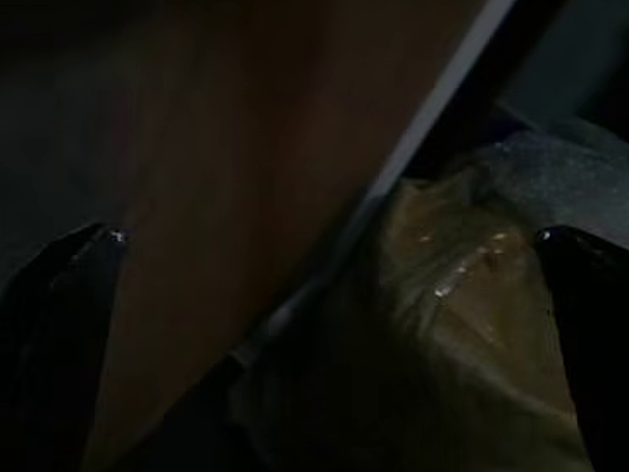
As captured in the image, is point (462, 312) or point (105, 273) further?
point (462, 312)

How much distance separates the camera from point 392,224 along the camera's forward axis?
0.804m

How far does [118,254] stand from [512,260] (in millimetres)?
687

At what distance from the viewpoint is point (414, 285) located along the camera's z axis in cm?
75.5

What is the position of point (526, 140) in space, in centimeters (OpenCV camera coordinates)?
(24.9, -11.4, 83.3)

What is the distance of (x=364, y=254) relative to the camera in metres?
0.831

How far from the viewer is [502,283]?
754 millimetres

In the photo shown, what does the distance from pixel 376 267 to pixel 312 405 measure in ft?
0.632

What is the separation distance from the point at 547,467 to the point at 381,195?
37.2cm

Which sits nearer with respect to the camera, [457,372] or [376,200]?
[457,372]

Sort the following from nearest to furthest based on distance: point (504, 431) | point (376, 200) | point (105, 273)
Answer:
point (105, 273) → point (504, 431) → point (376, 200)

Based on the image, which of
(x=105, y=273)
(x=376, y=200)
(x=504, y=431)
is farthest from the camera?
(x=376, y=200)

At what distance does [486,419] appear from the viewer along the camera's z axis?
722 mm

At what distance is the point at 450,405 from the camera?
0.734 metres

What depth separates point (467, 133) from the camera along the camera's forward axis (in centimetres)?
87.2

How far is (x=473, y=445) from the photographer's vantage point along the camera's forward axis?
740mm

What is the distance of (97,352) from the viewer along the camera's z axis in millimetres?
108

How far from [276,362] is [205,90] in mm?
622

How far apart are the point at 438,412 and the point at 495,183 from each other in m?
0.261

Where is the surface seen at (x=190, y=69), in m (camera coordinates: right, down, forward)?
(-0.057, -0.077, 0.319)

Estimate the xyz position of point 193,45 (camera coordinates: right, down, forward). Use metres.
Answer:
(-0.054, -0.085, 0.306)

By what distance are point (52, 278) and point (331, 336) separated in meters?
0.785
